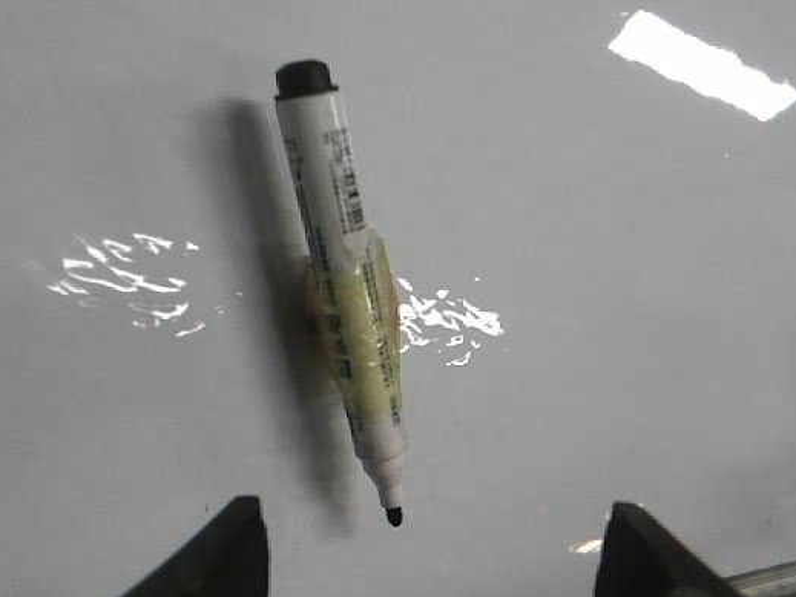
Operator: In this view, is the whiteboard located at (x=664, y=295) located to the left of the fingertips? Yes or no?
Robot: No.
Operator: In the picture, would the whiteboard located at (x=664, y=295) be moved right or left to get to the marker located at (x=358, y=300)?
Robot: Left.
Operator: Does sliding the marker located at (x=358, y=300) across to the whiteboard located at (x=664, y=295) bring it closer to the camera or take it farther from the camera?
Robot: Farther.
